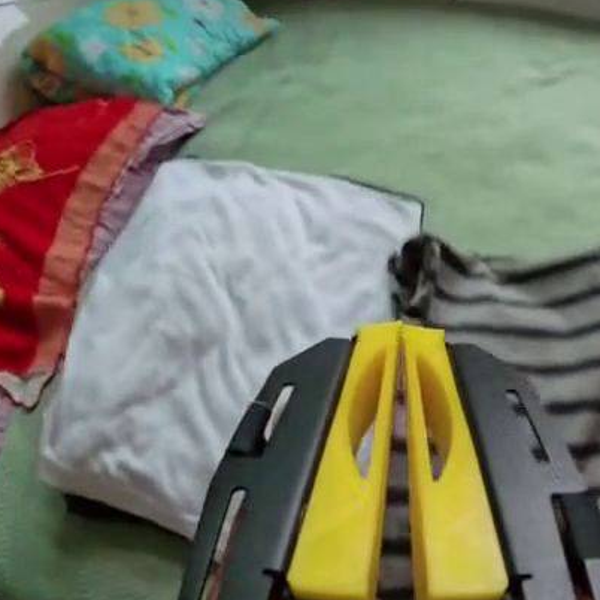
### the striped t-shirt seen at (x=576, y=432) further than 0.15 meters from cam
Return a boolean.
true

### Point (x=484, y=96) or the bed seen at (x=561, y=133), farther from camera?
point (x=484, y=96)

### Depth reading at point (x=263, y=73)?
1.003 meters

